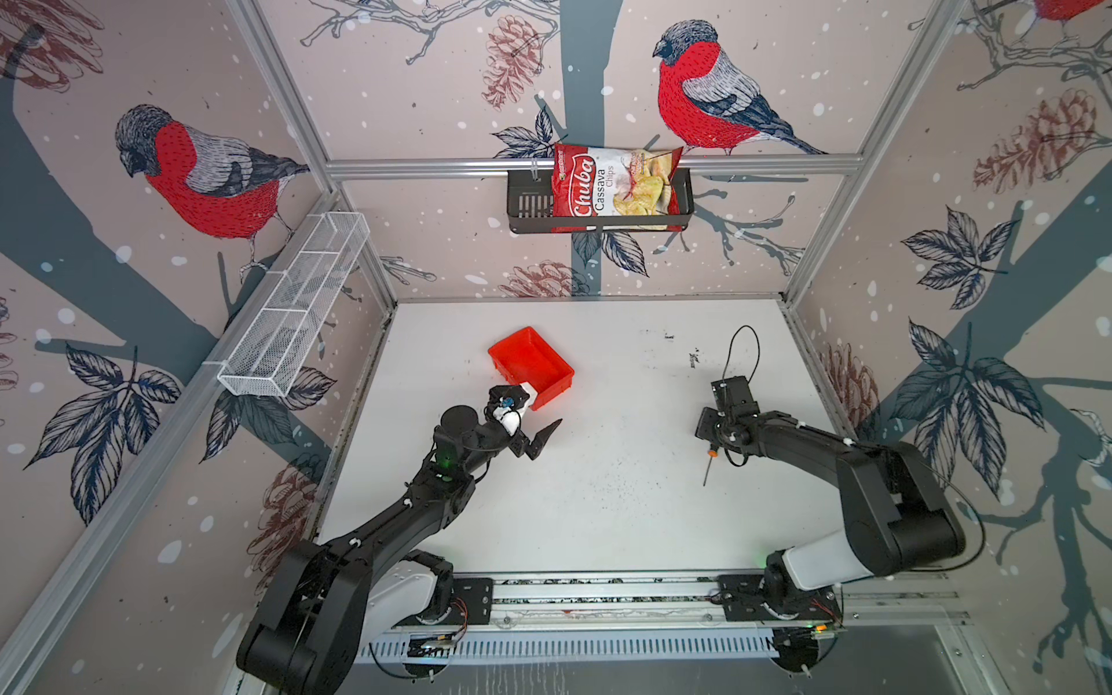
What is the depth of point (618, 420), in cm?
98.6
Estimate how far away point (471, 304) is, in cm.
125.9
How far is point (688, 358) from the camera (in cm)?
110.5
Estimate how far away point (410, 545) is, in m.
0.540
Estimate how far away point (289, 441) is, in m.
0.848
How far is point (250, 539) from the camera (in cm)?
74.7
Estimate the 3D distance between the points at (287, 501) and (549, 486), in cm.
52.1
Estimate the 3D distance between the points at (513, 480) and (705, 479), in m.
0.408
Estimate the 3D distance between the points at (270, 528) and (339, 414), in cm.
29.4
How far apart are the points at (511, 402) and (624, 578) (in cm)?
40.5
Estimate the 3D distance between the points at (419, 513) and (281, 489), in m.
0.456
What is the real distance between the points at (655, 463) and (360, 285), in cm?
89.9
